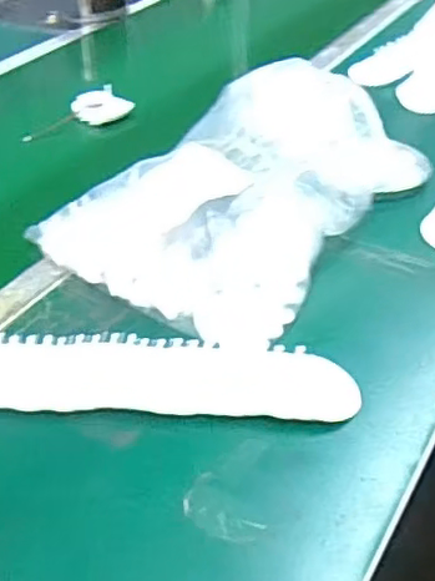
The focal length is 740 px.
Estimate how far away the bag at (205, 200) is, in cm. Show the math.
Edge pixels: (130, 306), (353, 82)
Real span ≈ 29.8 cm
Apparent span = sqrt((353 - 130)^2 + (306 - 82)^2) = 316 px
Distance from the camera = focal length * real span / apparent span = 740 * 29.8 / 316 = 69.8 cm
